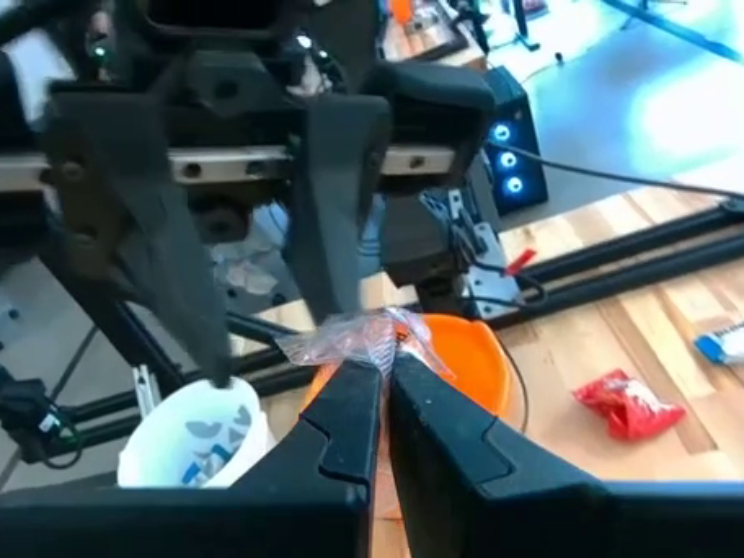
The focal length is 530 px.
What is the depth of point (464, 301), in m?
0.608
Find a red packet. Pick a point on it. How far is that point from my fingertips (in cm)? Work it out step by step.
Where the fingertips would meet: at (392, 381), depth ≈ 10.9 cm
Red packet: at (617, 397), depth ≈ 45.3 cm
Forward = object depth - fingertip depth = 45.3 - 10.9 = 34.4 cm
Right of the fingertips ≈ 22.7 cm
Down from the fingertips ≈ 7.3 cm
Distance = sqrt(forward^2 + right^2 + down^2) = sqrt(34.4^2 + 22.7^2 + 7.3^2) = 41.9 cm
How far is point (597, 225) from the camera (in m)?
0.680
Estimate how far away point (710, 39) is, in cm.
286.6
